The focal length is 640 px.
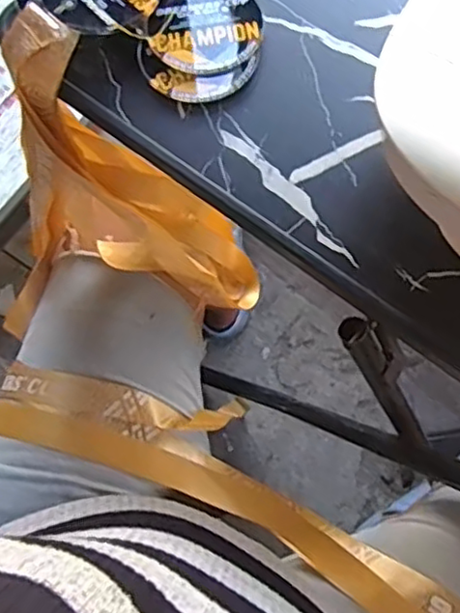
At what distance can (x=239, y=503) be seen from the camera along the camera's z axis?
56.7cm

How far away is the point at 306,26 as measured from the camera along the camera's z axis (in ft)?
1.328

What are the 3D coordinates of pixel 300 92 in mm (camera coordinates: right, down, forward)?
(44, -136, 390)

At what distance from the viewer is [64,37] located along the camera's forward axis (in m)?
0.386

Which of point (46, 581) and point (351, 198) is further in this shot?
point (351, 198)

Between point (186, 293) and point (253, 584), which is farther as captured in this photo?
point (186, 293)

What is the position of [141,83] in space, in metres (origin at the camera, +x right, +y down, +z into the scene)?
(-0.055, -0.142, 0.402)

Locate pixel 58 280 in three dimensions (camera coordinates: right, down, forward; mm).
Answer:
(-147, -26, 586)

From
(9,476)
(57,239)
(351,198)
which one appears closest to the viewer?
(351,198)

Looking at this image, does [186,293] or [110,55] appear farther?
[186,293]

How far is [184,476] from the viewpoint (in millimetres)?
562

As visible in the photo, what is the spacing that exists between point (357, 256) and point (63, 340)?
303 millimetres

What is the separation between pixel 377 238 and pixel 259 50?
0.148m

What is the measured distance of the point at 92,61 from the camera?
16.02 inches

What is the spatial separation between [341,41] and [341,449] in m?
0.733

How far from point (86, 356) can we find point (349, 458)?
1.891ft

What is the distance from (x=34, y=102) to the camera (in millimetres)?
410

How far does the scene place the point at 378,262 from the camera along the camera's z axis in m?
0.354

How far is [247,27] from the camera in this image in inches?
15.44

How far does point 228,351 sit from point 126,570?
77.6 centimetres

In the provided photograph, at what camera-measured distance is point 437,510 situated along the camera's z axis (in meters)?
0.589

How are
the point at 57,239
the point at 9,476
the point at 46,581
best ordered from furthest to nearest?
the point at 57,239
the point at 9,476
the point at 46,581
